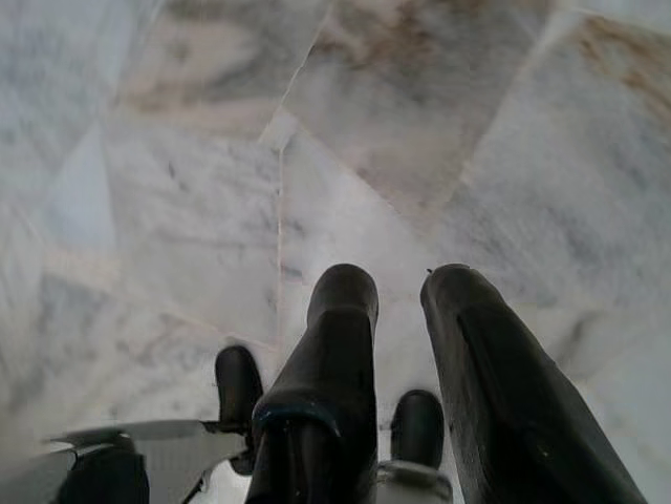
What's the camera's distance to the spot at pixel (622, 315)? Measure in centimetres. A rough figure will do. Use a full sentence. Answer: The spot at pixel (622, 315) has a depth from the camera of 55 centimeters.
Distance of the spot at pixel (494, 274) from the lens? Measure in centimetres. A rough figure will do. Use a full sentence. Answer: The camera's distance to the spot at pixel (494, 274) comes out to 58 centimeters.
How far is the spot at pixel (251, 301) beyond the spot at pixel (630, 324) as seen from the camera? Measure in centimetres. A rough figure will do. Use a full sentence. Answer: With the spot at pixel (630, 324) set to zero depth, the spot at pixel (251, 301) sits at 12 centimeters.
